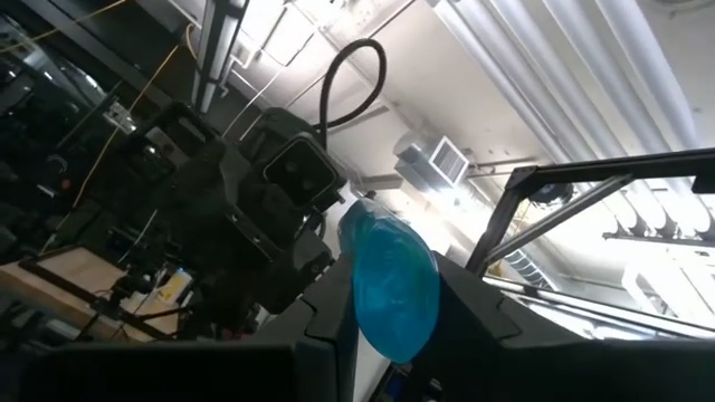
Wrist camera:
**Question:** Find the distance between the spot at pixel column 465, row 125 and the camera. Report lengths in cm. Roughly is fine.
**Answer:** 309 cm or so.

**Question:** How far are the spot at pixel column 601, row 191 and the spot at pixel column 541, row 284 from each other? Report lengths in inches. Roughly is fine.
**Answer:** My estimate is 137 in.

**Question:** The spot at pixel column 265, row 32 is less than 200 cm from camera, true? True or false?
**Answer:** False.

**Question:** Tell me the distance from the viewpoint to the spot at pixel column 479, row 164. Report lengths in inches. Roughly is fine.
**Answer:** Approximately 136 in.

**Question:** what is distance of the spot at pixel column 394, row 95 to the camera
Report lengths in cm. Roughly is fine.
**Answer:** 326 cm from the camera.

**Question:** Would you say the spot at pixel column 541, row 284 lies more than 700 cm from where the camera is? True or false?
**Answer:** False.

